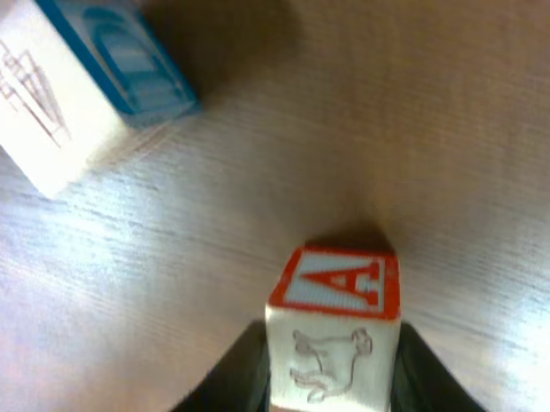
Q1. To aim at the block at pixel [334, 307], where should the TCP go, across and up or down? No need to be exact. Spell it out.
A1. Zero centimetres right, two centimetres up

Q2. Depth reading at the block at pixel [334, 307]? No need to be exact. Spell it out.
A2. Eight centimetres

